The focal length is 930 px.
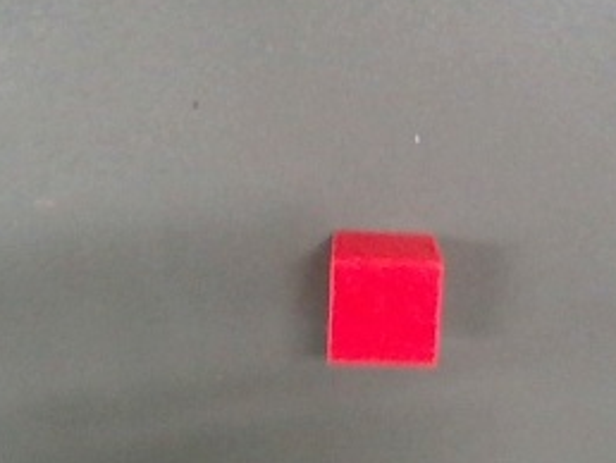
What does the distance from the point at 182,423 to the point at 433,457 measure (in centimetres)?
9.3

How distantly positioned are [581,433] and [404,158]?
0.12m

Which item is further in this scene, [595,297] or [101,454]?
[101,454]

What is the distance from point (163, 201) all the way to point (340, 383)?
91 millimetres

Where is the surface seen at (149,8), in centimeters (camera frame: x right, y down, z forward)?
(-5.1, -7.3, 30.9)

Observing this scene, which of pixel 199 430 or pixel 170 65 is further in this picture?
pixel 199 430

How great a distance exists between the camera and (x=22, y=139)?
1.053 feet

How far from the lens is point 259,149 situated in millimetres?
319

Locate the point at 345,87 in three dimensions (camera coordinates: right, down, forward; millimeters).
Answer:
(13, -49, 313)

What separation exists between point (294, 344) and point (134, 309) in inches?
2.28

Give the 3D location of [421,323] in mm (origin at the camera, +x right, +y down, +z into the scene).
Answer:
(37, 29, 294)

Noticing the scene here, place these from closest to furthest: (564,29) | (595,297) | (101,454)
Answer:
(564,29) < (595,297) < (101,454)

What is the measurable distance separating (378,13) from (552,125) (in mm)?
71

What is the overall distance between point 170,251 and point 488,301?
0.373ft

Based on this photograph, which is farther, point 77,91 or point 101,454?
point 101,454

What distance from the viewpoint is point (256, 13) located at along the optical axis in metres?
0.31

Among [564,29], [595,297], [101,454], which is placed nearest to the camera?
[564,29]

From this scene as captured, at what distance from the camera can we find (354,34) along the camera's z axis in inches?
12.15

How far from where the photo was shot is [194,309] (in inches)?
13.09

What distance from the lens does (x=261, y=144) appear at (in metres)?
0.32

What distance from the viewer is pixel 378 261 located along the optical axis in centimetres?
29.1

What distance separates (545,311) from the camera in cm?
32.7

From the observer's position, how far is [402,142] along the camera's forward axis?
1.036ft
